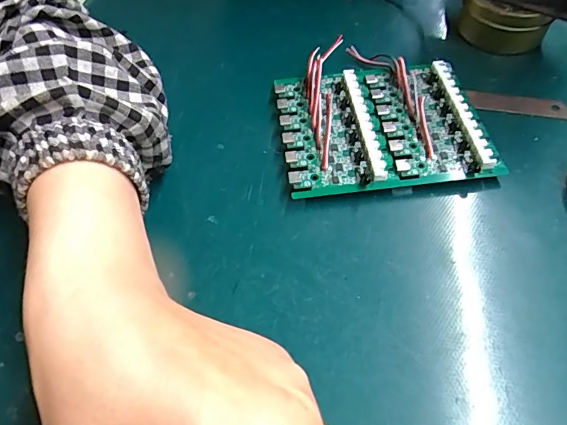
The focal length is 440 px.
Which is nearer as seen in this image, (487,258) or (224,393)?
(224,393)

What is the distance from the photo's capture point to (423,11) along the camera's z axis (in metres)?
0.365

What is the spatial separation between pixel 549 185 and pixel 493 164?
36 mm

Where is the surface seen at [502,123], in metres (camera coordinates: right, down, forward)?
(0.141, -0.058, 0.282)

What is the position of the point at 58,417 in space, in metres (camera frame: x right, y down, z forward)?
(-0.064, 0.058, 0.125)

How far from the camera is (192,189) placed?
264mm

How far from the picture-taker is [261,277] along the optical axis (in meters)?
0.229

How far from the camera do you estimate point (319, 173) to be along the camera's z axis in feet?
0.841

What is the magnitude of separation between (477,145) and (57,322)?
0.231 m

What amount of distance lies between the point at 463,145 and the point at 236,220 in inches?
5.51

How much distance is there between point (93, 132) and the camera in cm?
19.9

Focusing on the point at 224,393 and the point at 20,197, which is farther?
the point at 20,197

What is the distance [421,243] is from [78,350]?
172mm

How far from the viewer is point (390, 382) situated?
196 millimetres

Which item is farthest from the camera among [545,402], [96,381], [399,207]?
[399,207]

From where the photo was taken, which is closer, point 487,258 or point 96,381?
point 96,381

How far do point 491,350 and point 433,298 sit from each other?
34 millimetres

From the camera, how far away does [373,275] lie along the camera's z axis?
22.7 cm

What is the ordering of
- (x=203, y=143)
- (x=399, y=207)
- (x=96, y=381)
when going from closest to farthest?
(x=96, y=381)
(x=399, y=207)
(x=203, y=143)

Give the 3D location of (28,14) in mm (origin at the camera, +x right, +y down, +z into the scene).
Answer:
(-133, -103, 227)

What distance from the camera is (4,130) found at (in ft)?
0.648

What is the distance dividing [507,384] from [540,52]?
0.242m

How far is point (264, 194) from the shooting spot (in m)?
0.259
